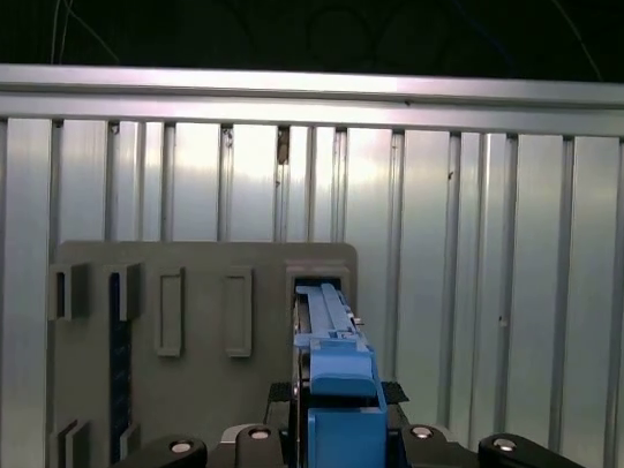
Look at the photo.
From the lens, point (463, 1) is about 113.1 cm away.
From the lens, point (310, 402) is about 13.1 cm away.
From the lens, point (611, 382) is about 32.7 cm away.
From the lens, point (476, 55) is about 114.0 cm away.
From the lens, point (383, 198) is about 32.0 cm away.
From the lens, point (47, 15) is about 112.8 cm away.
